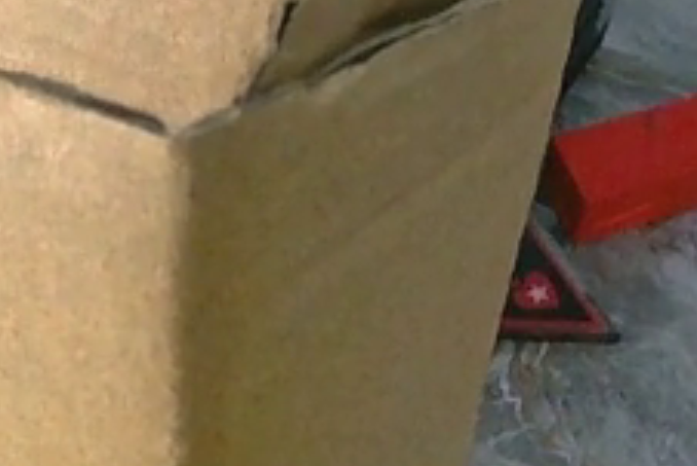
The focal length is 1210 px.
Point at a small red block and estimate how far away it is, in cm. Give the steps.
Location: (633, 171)
Edge pixels: (629, 116), (658, 220)
Span in the image = √((658 - 629)² + (220 - 116)²) = 108 px
Physical span ≈ 3.8 cm
Distance from the camera = focal length × physical span / span in the image = 1210 × 3.8 / 108 = 42.6 cm
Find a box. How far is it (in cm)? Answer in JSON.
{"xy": [124, 177], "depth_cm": 6.7}
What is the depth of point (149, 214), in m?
0.07
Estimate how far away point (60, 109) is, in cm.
6.8
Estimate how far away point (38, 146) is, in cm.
7.0
